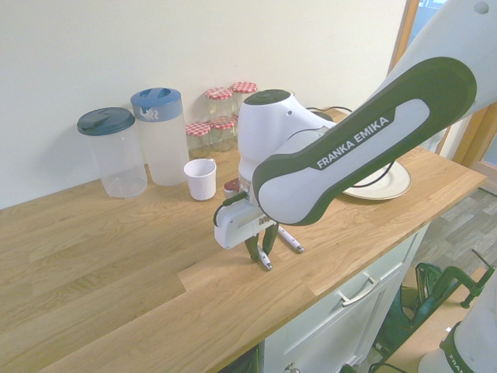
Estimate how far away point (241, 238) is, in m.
0.54
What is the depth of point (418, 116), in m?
0.27
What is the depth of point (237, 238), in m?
0.53
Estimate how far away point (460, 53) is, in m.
0.25
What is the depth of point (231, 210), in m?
0.50
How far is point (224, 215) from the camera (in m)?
0.50
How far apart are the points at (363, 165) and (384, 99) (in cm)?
6.6
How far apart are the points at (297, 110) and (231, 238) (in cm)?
23.8
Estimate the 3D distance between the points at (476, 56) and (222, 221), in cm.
37.8
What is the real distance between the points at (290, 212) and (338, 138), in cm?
10.4
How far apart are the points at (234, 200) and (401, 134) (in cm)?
28.2
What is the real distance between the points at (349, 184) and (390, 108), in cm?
8.7
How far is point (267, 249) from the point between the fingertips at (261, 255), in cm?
1.7
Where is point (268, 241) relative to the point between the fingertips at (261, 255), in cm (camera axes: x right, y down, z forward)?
1.4, -3.3, -1.6
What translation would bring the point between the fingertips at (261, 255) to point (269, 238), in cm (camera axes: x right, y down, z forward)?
1.6, -3.9, -2.5
